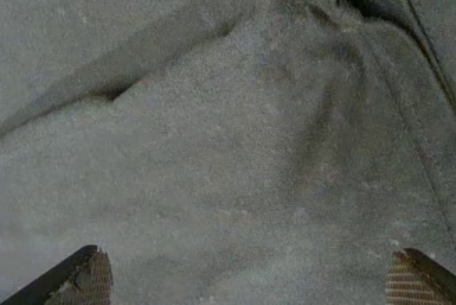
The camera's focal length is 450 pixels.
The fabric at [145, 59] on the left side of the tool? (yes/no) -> yes
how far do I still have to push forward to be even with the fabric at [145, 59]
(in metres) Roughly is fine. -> approx. 0.10 m
